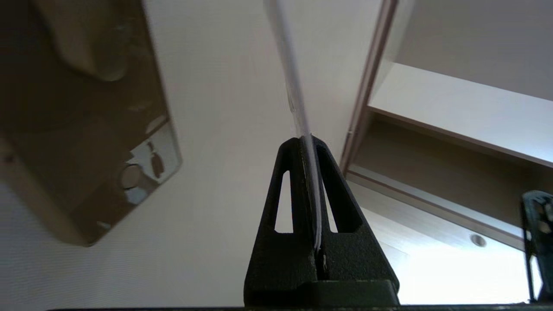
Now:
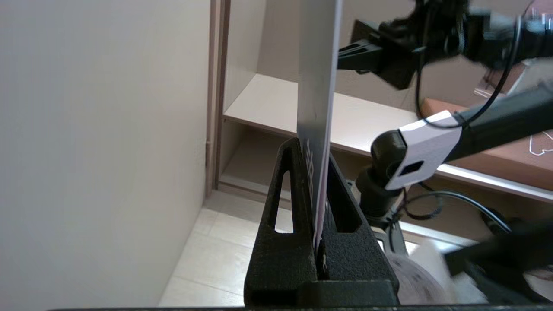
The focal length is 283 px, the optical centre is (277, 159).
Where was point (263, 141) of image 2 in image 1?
[391, 133]
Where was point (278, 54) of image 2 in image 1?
[424, 42]
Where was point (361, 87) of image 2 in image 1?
[526, 80]
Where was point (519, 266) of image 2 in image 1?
out of view
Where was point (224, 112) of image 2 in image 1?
[369, 103]
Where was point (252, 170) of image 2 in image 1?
[381, 163]
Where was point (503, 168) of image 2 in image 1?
out of view
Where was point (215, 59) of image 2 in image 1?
[374, 50]
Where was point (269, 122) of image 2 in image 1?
[414, 116]
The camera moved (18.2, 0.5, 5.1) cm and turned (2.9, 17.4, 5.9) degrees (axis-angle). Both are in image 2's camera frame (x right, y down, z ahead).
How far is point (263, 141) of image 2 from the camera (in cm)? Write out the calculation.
Same point in image 1: (391, 133)
Lens distortion: small
With the camera's turn undone = (391, 133) rotated by (-2.9, -17.4, -5.9) degrees = (297, 142)
Shift in x = 297 - 263 = 34 px
Pixels from centre = 297 - 277 = 20 px
Depth = (focal length · move right - pixels from centre · move ahead) / shift = (283 · 18.2 - 20 · 5.1) / 34 = (5150.6 - 102) / 34 = 5048.6 / 34 = 148.5 cm
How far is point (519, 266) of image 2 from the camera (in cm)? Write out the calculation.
Same point in image 1: out of view, so can't triangulate
Depth by eye ≈ 19.8 cm
